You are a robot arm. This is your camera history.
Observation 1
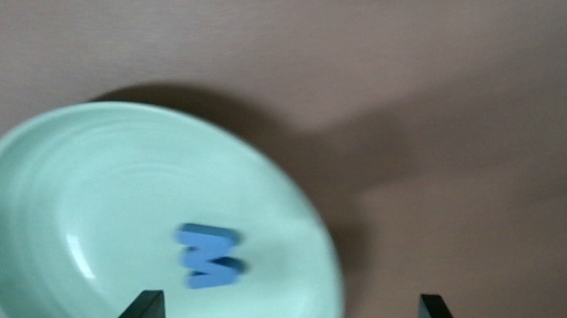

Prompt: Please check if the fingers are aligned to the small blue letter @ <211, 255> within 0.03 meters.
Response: No.

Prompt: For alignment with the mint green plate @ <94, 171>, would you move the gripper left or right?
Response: left

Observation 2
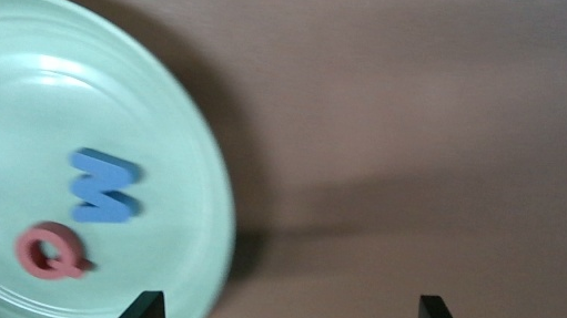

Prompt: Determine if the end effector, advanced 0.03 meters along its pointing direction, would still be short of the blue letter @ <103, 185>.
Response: Yes.

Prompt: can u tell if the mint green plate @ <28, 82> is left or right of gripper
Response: left

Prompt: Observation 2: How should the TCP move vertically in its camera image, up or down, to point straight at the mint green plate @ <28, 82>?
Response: up

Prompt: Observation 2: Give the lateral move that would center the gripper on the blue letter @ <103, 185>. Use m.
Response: left: 0.097

